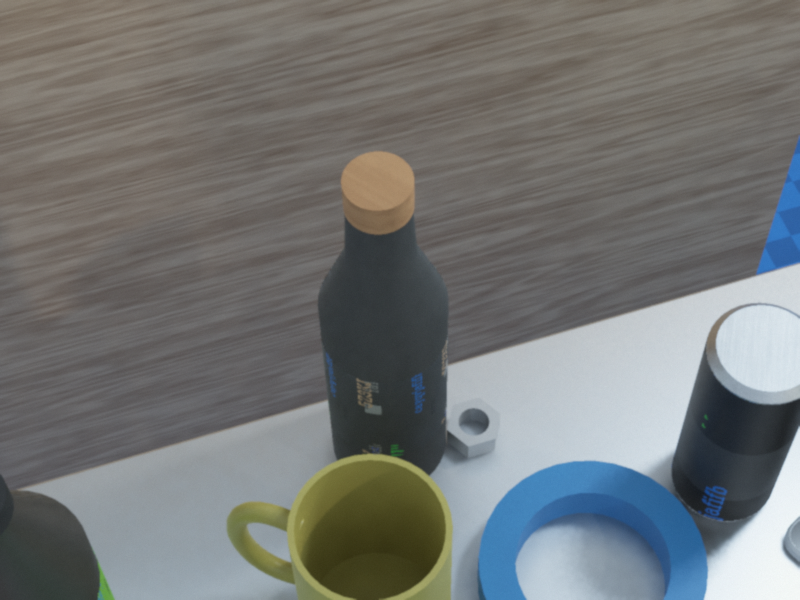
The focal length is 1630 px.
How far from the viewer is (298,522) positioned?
0.73 metres

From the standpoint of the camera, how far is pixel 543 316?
1.35m

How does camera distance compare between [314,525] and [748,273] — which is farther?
[748,273]

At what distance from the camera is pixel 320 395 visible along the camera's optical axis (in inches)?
52.79

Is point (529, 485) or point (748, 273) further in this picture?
point (748, 273)

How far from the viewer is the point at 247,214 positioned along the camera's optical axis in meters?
1.10

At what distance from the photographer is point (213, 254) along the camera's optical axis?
1128 millimetres

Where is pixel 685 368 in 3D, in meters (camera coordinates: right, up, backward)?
(0.155, -0.037, -0.882)

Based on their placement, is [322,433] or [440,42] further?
[440,42]

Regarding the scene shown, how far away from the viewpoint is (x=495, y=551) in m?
0.80

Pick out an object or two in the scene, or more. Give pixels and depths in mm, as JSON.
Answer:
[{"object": "mug", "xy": [357, 533], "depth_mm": 800}, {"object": "bottle", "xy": [384, 323], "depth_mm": 716}]

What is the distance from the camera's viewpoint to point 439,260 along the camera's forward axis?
1.23m

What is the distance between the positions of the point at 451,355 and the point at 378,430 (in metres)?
0.57

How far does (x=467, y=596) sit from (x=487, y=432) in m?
0.09

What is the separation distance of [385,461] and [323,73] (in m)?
0.35

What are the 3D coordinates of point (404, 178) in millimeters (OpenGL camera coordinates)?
(2, 50, -666)

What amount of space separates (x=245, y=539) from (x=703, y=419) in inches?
8.80

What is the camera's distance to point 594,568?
82.1 cm
